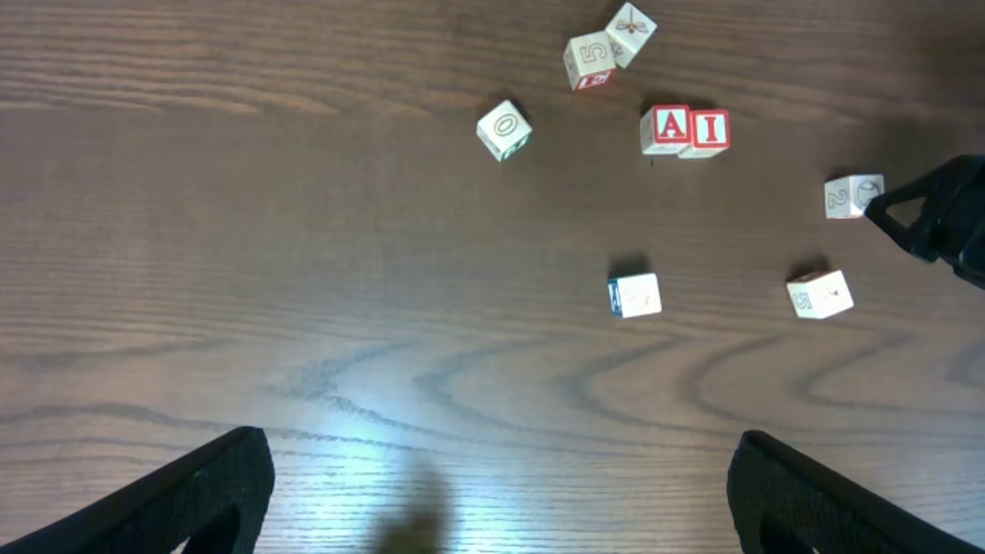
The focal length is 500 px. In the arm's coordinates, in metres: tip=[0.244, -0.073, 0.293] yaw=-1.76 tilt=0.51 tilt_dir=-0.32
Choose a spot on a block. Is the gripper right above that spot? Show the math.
Block: pixel (504, 130)
Where the gripper would land: (465, 337)
Gap right in the picture ≈ 0.026 m
Gap up in the picture ≈ 0.159 m
Picture right, in the arm's axes = (cos(yaw), sin(yaw)) = (cos(-1.76), sin(-1.76)) = (-0.188, -0.982)
Picture up, in the arm's axes = (-sin(yaw), cos(yaw)) = (0.982, -0.188)
Move = gap right × picture right + gap up × picture up = 0.026 × (-0.188, -0.982) + 0.159 × (0.982, -0.188) = (0.151, -0.055) m
New position = tip + move = (0.244, -0.073) + (0.151, -0.055) = (0.395, -0.128) m
Distance to move = √(0.151² + (-0.055)²) = 0.161 m
Lined up (within 0.02 m)? 0.161 ≥ 0.02, so no
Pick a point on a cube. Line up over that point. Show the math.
Cube: pixel (850, 191)
Where the gripper would land: (465, 337)
Gap right in the picture ≈ 0.306 m
Gap up in the picture ≈ 0.121 m
Picture right, in the arm's axes = (cos(yaw), sin(yaw)) = (cos(-1.76), sin(-1.76)) = (-0.188, -0.982)
Picture up, in the arm's axes = (-sin(yaw), cos(yaw)) = (0.982, -0.188)
Move = gap right × picture right + gap up × picture up = 0.306 × (-0.188, -0.982) + 0.121 × (0.982, -0.188) = (0.061, -0.323) m
New position = tip + move = (0.244, -0.073) + (0.061, -0.323) = (0.305, -0.396) m
Distance to move = √(0.061² + (-0.323)²) = 0.329 m
Already lined up (within 0.02 m)? 0.329 ≥ 0.02, so no
